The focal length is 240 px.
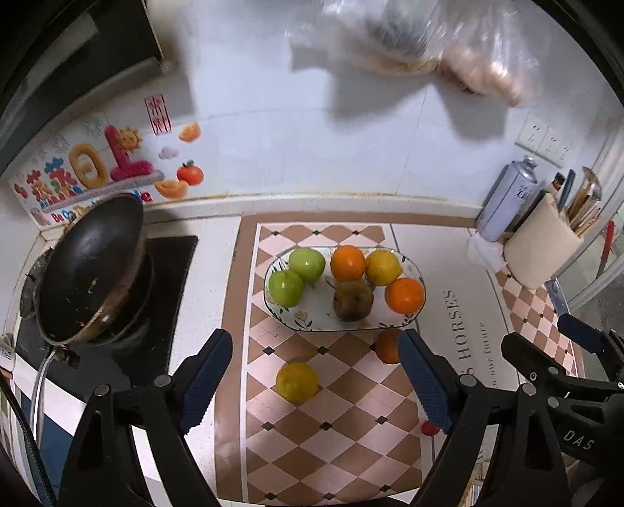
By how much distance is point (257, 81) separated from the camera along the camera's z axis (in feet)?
0.938

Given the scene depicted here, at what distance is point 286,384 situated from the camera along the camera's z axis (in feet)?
0.916

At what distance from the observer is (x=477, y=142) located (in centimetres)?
36.3

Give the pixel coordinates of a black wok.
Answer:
(87, 269)

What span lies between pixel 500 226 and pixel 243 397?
0.649 m

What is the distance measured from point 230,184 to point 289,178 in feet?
0.409

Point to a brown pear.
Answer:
(353, 300)

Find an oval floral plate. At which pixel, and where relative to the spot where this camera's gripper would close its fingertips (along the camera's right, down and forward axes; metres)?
(312, 322), offset (-0.001, 0.056, 0.237)

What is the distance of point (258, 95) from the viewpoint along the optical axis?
0.307 m

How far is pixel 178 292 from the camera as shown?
395 millimetres

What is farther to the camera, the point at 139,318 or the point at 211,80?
the point at 139,318

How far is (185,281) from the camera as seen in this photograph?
41.3 centimetres

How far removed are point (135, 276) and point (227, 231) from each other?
0.232 m

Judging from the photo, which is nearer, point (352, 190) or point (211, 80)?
point (211, 80)

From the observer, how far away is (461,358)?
33.9 cm

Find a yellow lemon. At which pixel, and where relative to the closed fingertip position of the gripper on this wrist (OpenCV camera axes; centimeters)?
[296, 382], offset (-2.1, 11.5, 14.9)

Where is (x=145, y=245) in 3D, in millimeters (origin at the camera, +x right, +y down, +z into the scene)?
(-273, -31, 320)

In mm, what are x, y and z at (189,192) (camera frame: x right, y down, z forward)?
(-274, -160, 462)

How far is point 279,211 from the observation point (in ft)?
1.688

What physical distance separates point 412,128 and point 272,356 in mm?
462

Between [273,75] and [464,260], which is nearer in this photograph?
[273,75]
